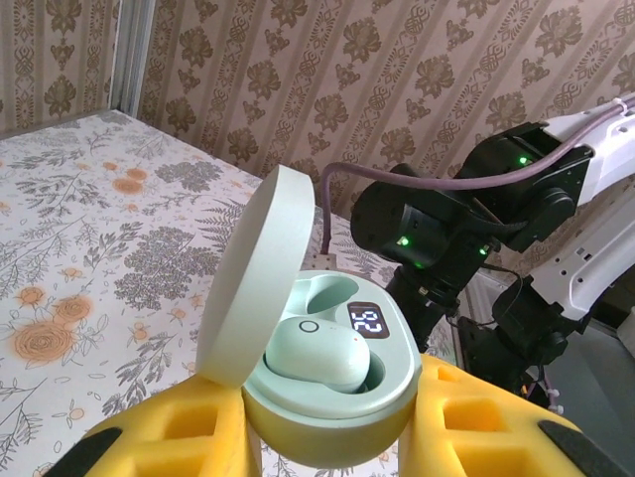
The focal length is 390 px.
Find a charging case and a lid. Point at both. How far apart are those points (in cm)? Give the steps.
Charging case: at (322, 427), depth ≈ 7.0 cm
Lid: at (261, 262), depth ≈ 7.0 cm
Difference across the image ≈ 3.2 cm
Depth difference = 7.0 - 7.0 = 0.0 cm
Straight-line distance = sqrt(difference across the image^2 + depth difference^2) = sqrt(3.2^2 + 0.0^2) = 3.2 cm
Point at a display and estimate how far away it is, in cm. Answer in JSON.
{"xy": [367, 318], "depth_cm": 9.6}
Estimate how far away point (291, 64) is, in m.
0.704
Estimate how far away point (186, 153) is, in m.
0.713
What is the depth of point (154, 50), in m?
0.742
